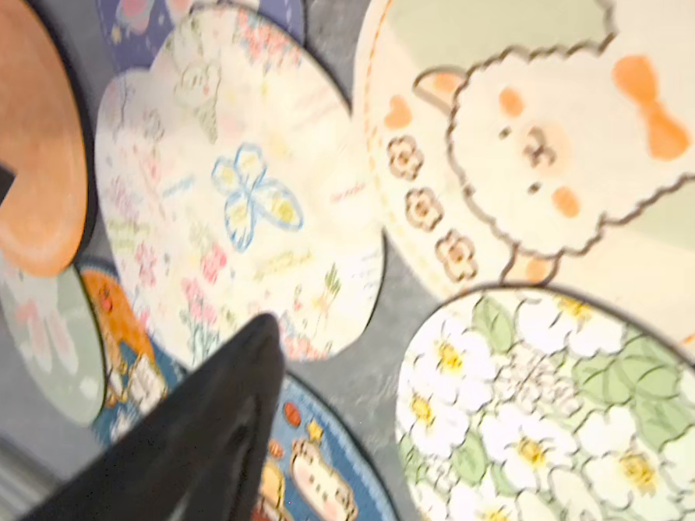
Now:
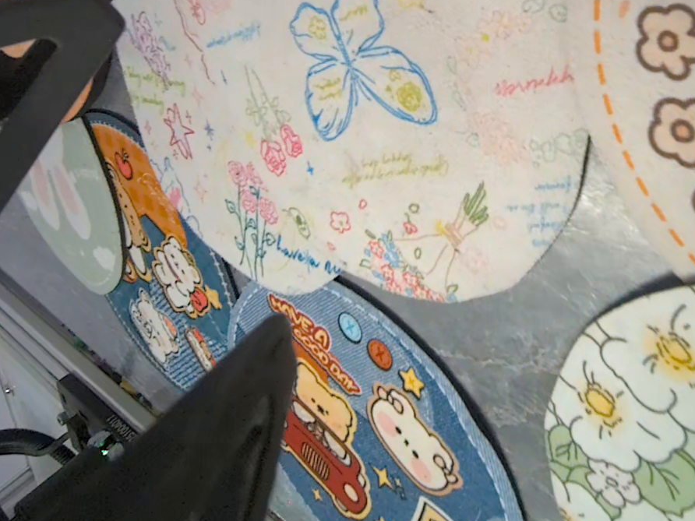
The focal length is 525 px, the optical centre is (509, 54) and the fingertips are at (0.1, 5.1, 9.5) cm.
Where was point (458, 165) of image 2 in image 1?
[318, 253]
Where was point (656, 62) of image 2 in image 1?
[401, 171]
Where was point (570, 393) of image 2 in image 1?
[405, 407]
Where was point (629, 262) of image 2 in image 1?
[419, 300]
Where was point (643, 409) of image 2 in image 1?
[444, 405]
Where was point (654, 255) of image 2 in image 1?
[428, 292]
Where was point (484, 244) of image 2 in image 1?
[341, 306]
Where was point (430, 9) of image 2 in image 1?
[290, 154]
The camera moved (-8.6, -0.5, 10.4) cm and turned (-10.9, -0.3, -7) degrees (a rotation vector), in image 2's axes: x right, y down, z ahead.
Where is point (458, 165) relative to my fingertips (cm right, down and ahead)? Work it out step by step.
In image 1: (318, 253)
Lens distortion: small
With the camera's turn undone = (318, 253) rotated by (10.9, 0.3, 7) degrees = (314, 122)
Shift in x = 314 - 458 = -144 px
Pixels from centre = 314 - 509 = -195 px
Depth = (focal length · move right - pixels from centre · move ahead) / shift = (525 · (-8.6) - (-195) · 10.4) / (-144) = (-4515 - (-2028)) / (-144) = -2487 / (-144) = 17.3 cm
Right of the camera ≈ -1.7 cm
Down from the camera ≈ 3.4 cm
Offset = (right, down, depth) - fingertips = (-1.7, 3.4, 17.3) - (0.1, 5.1, 9.5) = (-1.8, -1.7, 7.8) cm
Is that point where the fingertips would close? no
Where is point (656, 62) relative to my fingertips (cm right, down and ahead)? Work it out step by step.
In image 1: (401, 171)
Lens distortion: small
With the camera's turn undone = (401, 171) rotated by (10.9, 0.3, 7) degrees = (399, 56)
Shift in x = 399 - 656 = -257 px
Pixels from centre = 399 - 509 = -110 px
Depth = (focal length · move right - pixels from centre · move ahead) / shift = (525 · (-8.6) - (-110) · 10.4) / (-257) = (-4515 - (-1144)) / (-257) = -3371 / (-257) = 13.1 cm
Right of the camera = (x - centre x) · depth / focal length = (656 - 509) · 13.1 / 525 = 3.7 cm
Down from the camera = (y - centre y) · depth / focal length = (62 - 54) · 13.1 / 525 = 0.2 cm
Offset = (right, down, depth) - fingertips = (3.7, 0.2, 13.1) - (0.1, 5.1, 9.5) = (3.6, -4.9, 3.6) cm
Is that point where the fingertips would close? no
